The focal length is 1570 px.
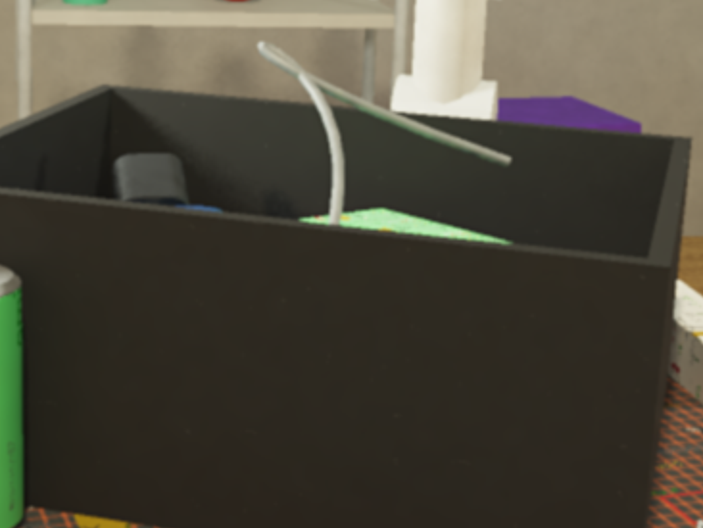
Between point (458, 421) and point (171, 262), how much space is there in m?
0.160

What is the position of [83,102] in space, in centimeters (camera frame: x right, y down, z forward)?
(-17.6, -10.6, 102.3)

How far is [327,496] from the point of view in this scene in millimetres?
787

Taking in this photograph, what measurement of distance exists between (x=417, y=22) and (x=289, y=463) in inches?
19.64

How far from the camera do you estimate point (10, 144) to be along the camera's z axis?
3.029 feet

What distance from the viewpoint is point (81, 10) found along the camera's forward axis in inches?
79.26

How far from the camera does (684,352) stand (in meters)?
1.042

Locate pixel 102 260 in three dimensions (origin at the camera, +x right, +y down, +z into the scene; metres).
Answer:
(-0.124, -0.002, 0.781)

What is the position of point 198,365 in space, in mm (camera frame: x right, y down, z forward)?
(-76, 51, 784)

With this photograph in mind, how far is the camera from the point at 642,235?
3.306 ft

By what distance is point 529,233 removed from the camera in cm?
102.5

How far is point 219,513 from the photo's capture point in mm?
804

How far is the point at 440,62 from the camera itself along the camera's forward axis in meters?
1.181

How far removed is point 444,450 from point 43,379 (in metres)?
0.211

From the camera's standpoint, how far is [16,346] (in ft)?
2.541
